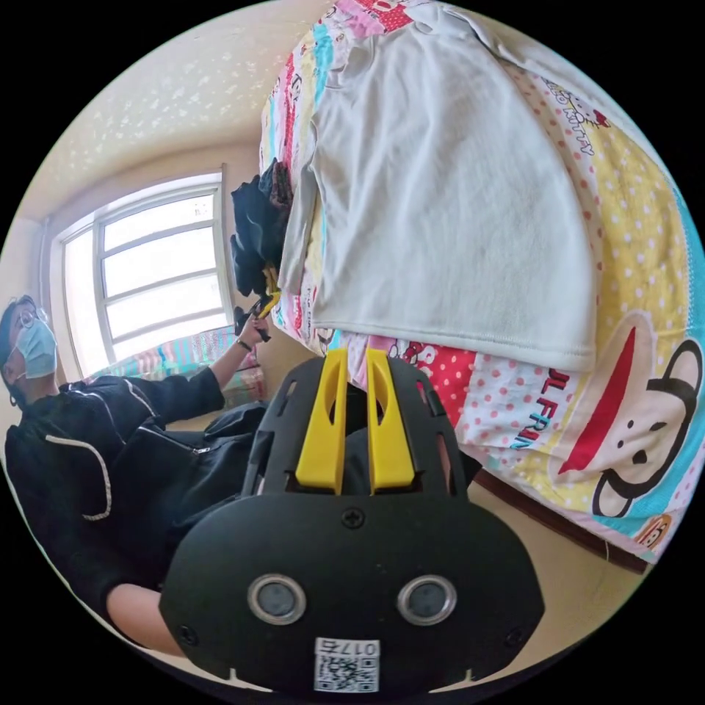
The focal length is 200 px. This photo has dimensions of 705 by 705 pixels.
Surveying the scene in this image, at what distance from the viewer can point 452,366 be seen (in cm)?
17.9

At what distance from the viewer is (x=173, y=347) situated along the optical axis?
108.3 cm

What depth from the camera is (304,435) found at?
7.1cm

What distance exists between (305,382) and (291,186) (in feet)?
1.984

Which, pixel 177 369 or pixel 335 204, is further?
pixel 177 369

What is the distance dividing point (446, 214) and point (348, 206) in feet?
0.597

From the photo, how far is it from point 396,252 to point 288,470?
0.224m

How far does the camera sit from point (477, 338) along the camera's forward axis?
14.8cm

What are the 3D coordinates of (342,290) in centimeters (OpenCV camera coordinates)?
(-1.5, -10.2, 29.8)

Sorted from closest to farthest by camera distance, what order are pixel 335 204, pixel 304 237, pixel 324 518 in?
1. pixel 324 518
2. pixel 335 204
3. pixel 304 237

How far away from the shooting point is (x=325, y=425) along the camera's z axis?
0.075 metres

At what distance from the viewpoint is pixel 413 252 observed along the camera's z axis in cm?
18.8

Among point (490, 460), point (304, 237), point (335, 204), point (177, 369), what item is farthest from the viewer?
point (177, 369)

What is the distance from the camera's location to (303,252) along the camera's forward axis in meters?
0.430

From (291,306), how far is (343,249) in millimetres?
386

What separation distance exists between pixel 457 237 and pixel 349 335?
21.6cm

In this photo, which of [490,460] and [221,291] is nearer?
[490,460]

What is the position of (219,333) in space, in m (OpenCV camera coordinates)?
(-0.875, -0.166, 1.173)

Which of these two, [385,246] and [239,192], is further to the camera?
[239,192]

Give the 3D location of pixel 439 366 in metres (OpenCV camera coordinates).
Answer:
(0.086, 0.008, 0.192)

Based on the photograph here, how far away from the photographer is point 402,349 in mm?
235

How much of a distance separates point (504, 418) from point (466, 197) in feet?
0.621

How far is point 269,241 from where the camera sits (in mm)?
532
